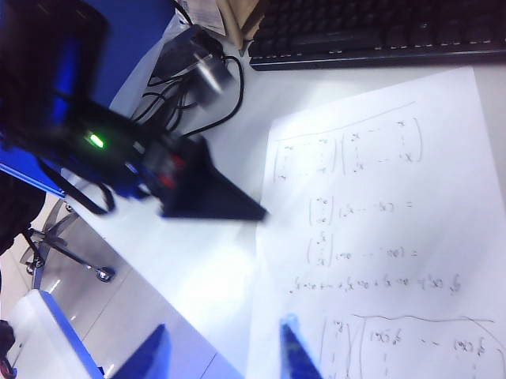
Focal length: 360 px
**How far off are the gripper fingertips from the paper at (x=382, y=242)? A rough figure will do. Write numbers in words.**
twenty-four centimetres

